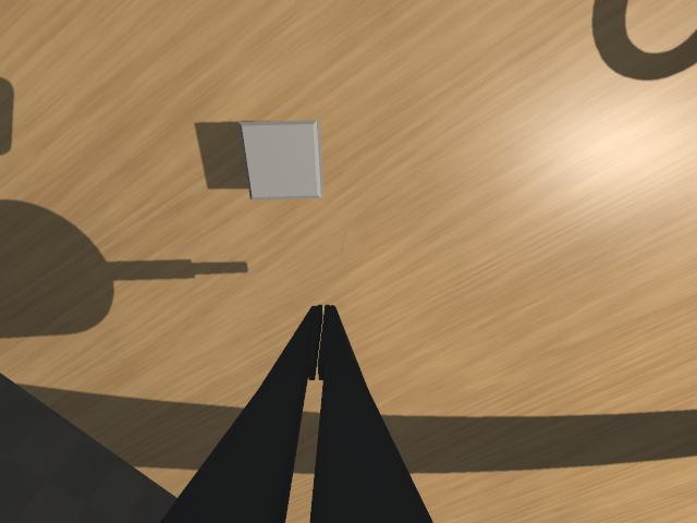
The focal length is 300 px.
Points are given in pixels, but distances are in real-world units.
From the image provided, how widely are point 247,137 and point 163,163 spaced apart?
57mm

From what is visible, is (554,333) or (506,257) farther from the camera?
(554,333)

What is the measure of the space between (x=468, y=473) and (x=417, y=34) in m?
0.289

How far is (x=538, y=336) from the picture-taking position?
0.184m

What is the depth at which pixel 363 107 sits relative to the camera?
13.2cm

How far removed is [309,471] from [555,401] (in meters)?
0.185

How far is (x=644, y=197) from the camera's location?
15.3 centimetres

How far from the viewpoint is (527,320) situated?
180 mm

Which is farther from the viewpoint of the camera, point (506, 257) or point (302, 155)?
point (506, 257)

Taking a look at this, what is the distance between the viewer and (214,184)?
14.3 centimetres

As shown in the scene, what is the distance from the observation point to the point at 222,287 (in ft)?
0.538

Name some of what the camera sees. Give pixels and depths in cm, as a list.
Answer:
- cube (282, 159): 11.3 cm

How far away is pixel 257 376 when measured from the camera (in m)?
0.189

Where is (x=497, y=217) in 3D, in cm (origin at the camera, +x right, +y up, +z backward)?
(7.7, 2.3, -15.4)

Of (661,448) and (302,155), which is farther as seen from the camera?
(661,448)

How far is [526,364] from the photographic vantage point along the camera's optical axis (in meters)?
0.193

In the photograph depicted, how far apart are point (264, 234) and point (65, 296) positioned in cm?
11.6

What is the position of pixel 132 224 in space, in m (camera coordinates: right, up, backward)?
(-0.108, 0.018, -0.149)
